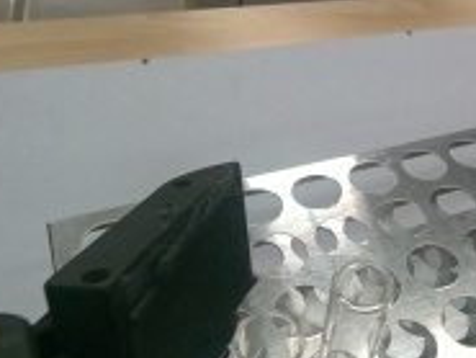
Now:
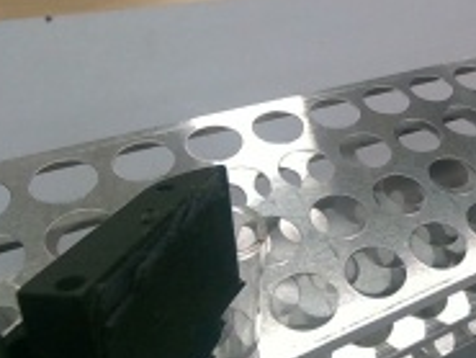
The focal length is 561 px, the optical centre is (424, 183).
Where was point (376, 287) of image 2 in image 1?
[470, 337]
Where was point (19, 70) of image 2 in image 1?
[120, 109]
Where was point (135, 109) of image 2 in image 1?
[223, 148]
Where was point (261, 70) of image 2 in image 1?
[336, 114]
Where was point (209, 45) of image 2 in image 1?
[289, 88]
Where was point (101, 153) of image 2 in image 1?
hidden
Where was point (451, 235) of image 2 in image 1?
out of view
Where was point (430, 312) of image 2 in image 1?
out of view
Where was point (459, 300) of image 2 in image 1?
out of view
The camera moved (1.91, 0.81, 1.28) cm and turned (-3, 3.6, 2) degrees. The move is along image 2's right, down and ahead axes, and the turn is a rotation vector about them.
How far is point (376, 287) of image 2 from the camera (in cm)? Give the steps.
Same point in image 1: (470, 337)
Lens distortion: small
Without the rotation = (470, 337) rotated by (3, -3.6, -2) degrees = (439, 304)
Parallax in x = 439 - 376 = 63 px
Pixels from centre = 439 - 424 = 15 px
Depth = (focal length · move right - pixels from centre · move ahead) / parallax = (561 · 1.91 - 15 · 1.28) / 63 = (1071.51 - 19.2) / 63 = 1052.31 / 63 = 16.7 cm
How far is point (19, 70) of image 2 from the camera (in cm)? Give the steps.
Same point in image 1: (120, 109)
Lens distortion: too large to triangulate
Depth by eye ≈ 30.8 cm
